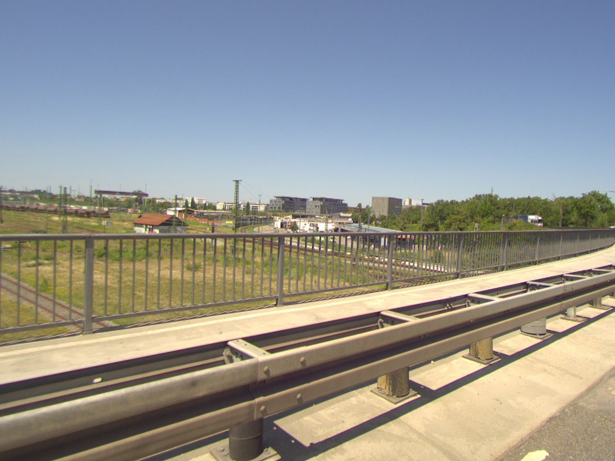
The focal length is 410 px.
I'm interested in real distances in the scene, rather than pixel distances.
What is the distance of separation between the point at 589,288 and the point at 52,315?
4142 centimetres

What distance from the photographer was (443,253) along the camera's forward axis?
27.1ft

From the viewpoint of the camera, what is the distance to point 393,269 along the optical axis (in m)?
7.16

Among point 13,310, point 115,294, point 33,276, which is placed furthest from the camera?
point 33,276

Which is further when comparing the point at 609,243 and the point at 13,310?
the point at 13,310

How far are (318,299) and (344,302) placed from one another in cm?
287

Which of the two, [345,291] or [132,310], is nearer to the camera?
[132,310]

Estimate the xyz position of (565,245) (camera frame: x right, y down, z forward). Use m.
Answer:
(8.87, 0.52, 13.73)

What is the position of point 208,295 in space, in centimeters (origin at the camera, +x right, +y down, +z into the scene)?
(-1075, 676, 4539)

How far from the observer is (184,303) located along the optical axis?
40733 millimetres

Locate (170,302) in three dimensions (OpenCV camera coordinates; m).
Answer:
(-13.29, 6.78, 40.58)

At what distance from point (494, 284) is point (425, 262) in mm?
1497

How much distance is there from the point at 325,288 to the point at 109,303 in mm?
24220

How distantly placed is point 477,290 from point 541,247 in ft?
19.5

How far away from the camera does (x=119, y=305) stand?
39568 millimetres

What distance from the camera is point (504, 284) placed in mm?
8152

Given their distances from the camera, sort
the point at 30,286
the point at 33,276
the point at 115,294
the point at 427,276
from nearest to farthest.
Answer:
the point at 427,276 < the point at 115,294 < the point at 30,286 < the point at 33,276

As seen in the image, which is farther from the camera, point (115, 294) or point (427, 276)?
point (115, 294)

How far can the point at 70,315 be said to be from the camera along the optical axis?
37.3 meters

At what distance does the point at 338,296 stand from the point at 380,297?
5044 mm

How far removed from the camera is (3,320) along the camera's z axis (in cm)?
3325

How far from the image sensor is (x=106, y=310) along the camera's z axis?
37.8m

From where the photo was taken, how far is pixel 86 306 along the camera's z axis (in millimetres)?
39432
